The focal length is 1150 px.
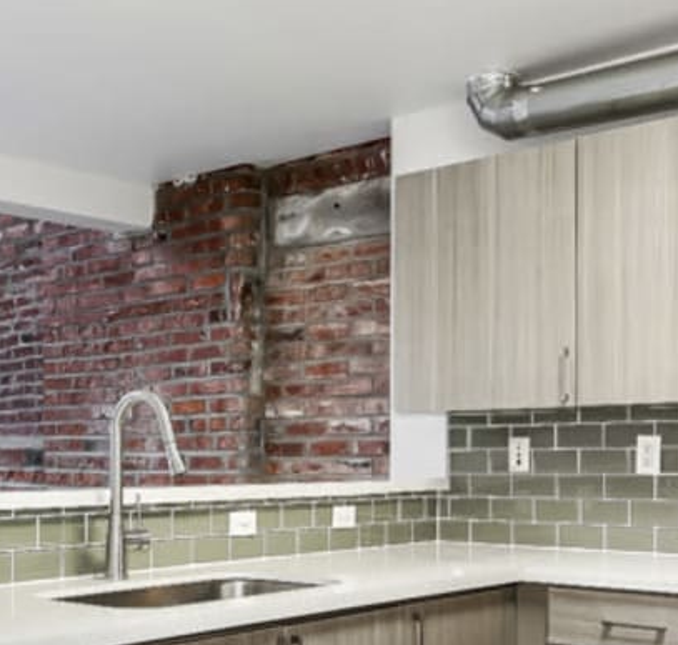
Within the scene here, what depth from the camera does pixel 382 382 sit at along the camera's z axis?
4.42 meters

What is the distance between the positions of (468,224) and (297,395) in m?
1.46

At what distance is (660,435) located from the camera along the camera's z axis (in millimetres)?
3368

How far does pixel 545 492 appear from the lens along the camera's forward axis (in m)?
3.63

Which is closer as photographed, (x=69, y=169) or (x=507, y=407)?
(x=507, y=407)

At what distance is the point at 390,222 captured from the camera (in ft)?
14.6

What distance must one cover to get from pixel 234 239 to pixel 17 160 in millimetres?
955

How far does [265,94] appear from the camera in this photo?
4.07 metres

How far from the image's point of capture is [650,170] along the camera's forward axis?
3139 mm

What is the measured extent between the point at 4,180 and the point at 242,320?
1.15 metres

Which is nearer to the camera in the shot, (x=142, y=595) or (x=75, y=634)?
(x=75, y=634)

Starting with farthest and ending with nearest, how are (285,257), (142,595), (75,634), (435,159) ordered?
(285,257)
(435,159)
(142,595)
(75,634)

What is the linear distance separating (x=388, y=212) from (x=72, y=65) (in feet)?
4.29

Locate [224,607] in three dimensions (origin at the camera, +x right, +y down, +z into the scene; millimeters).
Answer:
(-227, 563, 2232)

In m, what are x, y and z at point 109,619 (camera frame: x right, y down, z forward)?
(-0.42, 0.54, 2.07)

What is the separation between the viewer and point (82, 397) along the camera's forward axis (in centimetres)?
558

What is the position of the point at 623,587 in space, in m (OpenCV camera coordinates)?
(0.70, 0.65, 2.75)

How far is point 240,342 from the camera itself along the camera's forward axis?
4.87m

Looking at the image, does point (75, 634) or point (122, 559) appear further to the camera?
point (122, 559)

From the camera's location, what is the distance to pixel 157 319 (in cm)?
525

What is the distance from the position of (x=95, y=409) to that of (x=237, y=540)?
2586mm

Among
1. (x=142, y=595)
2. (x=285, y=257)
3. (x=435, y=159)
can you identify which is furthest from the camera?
(x=285, y=257)

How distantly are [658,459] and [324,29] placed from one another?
159 centimetres
